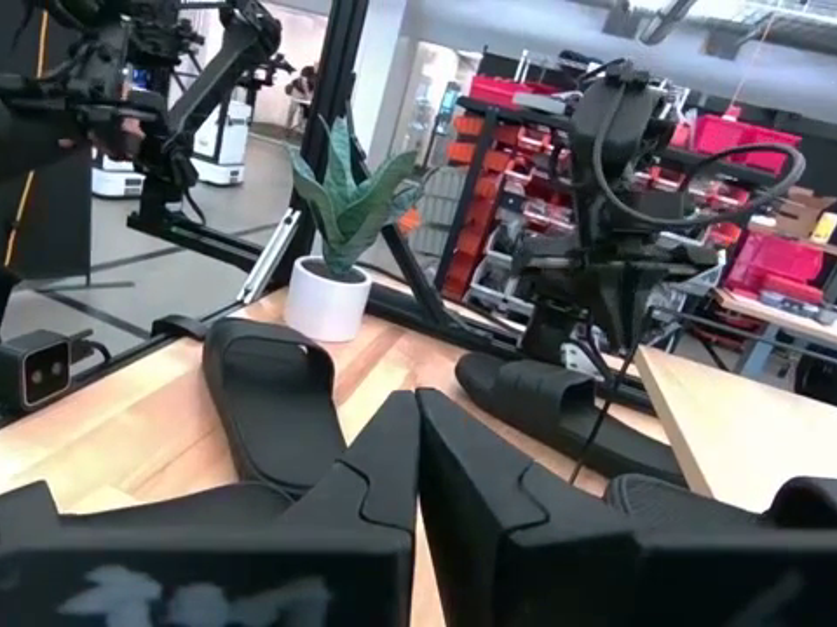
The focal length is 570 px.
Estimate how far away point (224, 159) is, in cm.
372.3
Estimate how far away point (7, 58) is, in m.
2.00
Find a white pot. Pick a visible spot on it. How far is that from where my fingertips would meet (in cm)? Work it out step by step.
Where the fingertips would meet: at (413, 410), depth ≈ 10.9 cm
White pot: at (326, 303), depth ≈ 63.8 cm
Ahead = object depth - fingertip depth = 63.8 - 10.9 = 52.9 cm
Right of the fingertips ≈ -4.6 cm
Down from the fingertips ≈ -3.1 cm
Straight-line distance = √(ahead² + right² + down²) = √(52.9² + (-4.6)² + (-3.1)²) = 53.2 cm
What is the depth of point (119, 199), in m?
3.42
